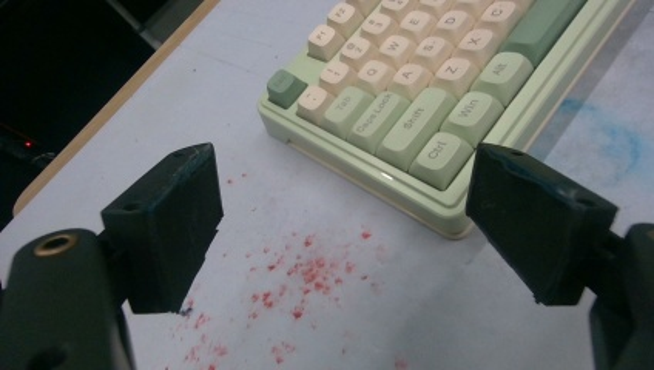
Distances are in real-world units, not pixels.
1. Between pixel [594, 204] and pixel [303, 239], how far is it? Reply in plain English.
It comes to 13.4 cm.
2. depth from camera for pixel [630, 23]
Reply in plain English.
Maybe 15.9 cm.
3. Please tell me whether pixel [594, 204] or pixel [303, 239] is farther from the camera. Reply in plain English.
It's pixel [303, 239].
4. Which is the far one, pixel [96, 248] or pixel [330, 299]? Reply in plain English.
Pixel [330, 299].
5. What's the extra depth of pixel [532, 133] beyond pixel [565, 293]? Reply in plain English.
7.3 cm more distance.
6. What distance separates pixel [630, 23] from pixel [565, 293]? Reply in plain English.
Looks like 16.1 cm.
